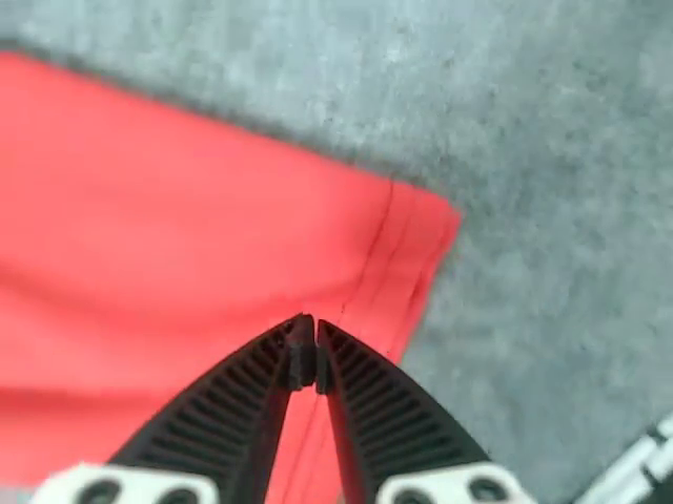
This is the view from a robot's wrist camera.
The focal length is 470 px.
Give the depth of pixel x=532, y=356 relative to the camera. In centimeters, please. Around 16.7 cm.
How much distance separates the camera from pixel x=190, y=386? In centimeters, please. Maybe 9.8 cm.
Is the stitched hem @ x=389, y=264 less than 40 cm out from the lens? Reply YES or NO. YES
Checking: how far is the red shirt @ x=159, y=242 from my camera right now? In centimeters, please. 14.3 cm from the camera.
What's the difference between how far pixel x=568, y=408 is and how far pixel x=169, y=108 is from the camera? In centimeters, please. That's about 3.5 cm.
